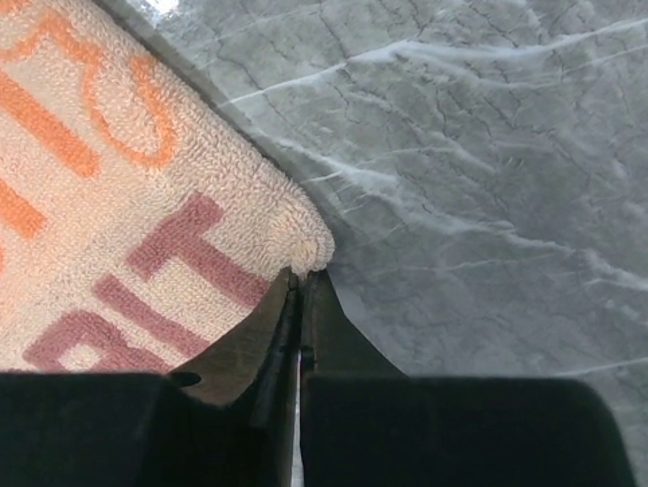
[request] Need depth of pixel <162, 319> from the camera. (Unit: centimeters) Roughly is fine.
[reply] 15
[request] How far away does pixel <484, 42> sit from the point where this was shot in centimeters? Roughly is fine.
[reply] 11
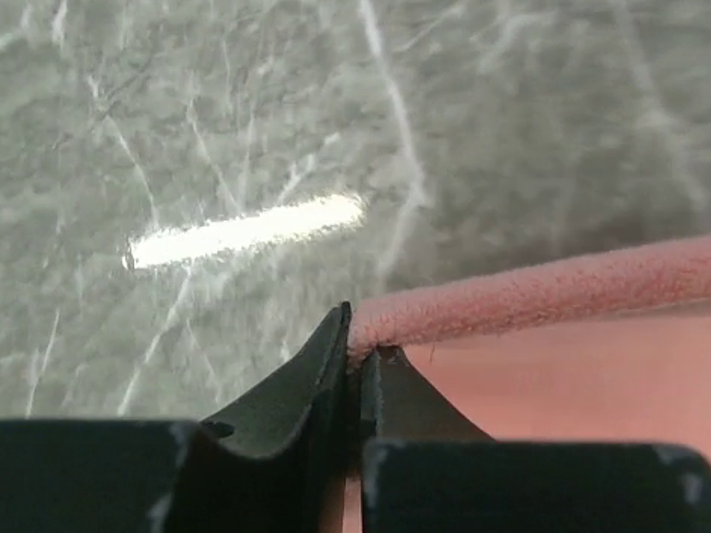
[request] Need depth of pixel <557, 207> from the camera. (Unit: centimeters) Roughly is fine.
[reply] 26
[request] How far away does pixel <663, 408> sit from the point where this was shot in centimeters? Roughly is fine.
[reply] 24
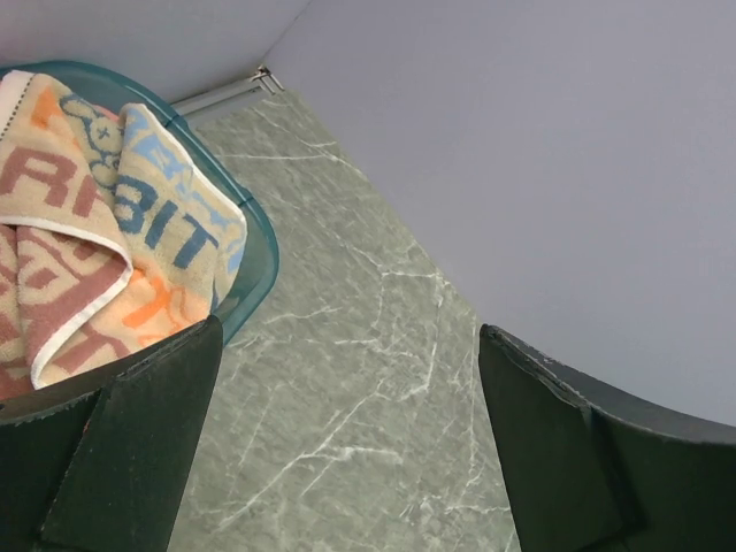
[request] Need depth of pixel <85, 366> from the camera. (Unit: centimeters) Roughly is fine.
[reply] 24
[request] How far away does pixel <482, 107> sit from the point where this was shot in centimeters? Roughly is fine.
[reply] 68
